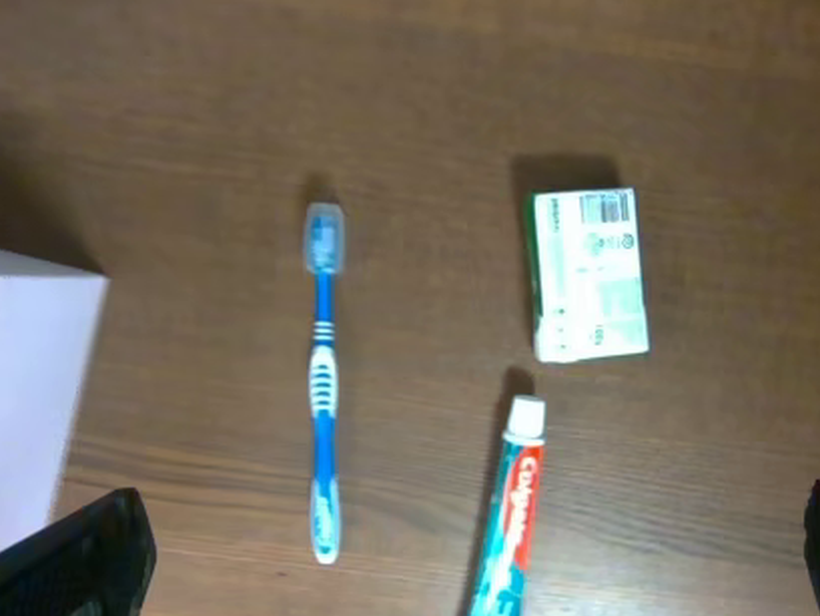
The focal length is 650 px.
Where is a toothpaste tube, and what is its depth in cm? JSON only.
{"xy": [500, 572], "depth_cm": 34.0}
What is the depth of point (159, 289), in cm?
34.9
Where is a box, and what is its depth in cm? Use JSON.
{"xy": [580, 221], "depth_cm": 33.1}
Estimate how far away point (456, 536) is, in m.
0.357
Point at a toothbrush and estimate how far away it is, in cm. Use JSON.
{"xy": [327, 237], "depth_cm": 33.1}
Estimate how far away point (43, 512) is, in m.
0.336
